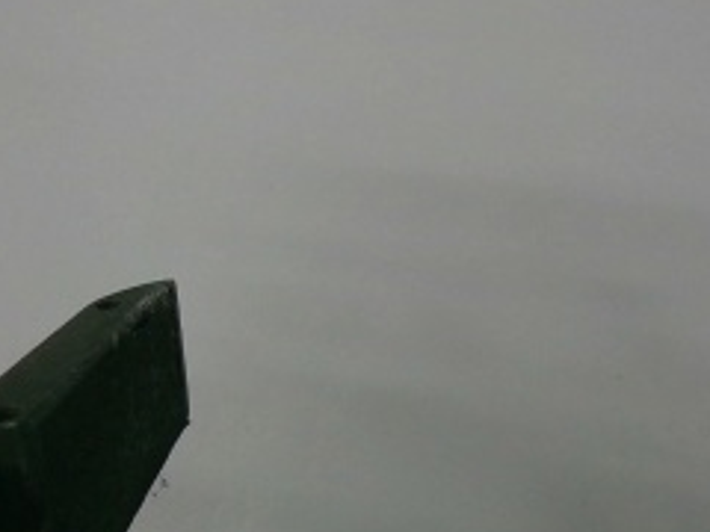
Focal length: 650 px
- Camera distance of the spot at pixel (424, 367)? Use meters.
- 0.143m
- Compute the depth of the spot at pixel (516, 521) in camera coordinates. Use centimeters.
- 12.2cm
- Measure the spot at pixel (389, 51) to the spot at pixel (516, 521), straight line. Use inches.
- 5.9in
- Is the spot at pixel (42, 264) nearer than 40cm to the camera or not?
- yes
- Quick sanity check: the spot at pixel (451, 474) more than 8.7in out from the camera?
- no
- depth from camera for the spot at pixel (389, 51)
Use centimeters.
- 21.1cm
